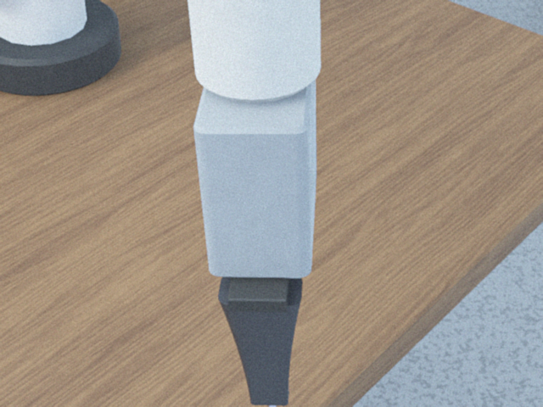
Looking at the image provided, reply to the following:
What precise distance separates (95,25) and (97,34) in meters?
0.015

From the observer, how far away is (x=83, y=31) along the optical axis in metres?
0.773

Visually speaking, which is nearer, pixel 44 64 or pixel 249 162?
pixel 249 162

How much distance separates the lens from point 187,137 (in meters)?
0.715

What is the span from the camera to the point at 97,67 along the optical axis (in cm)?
76.6

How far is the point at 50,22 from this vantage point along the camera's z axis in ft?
2.448

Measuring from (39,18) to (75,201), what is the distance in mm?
180

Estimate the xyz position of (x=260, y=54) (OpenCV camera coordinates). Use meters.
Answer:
(-0.003, -0.045, 0.275)

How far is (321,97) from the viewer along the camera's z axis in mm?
762

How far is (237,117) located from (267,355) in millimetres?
98

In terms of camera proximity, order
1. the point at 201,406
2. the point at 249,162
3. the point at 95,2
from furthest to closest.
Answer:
the point at 95,2, the point at 201,406, the point at 249,162

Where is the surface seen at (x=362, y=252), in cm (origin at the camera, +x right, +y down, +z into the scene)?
(6.1, 3.3, 61.4)

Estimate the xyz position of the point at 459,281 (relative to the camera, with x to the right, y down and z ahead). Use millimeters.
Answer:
(123, 51, 598)

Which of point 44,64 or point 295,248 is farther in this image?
point 44,64

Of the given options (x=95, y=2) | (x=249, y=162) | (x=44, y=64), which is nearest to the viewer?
(x=249, y=162)

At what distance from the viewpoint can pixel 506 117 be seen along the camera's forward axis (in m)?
0.742

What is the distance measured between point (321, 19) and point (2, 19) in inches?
11.61

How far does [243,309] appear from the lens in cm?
30.8

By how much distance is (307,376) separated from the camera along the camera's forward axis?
531 mm

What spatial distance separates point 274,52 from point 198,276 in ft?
1.101

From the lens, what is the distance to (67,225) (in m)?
0.632

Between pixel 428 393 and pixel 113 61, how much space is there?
1.112 meters
